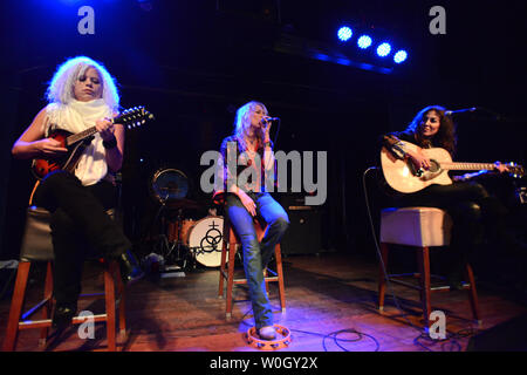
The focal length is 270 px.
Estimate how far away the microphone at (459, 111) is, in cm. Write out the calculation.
Edges: (445, 113), (477, 109)
Actual size across the line of sight ≈ 24.5 cm
Size in the image = √((477 − 445)² + (113 − 109)²) = 32 px
Depth = focal length × actual size ÷ size in the image = 270 × 24.5 ÷ 32 = 206.7 cm
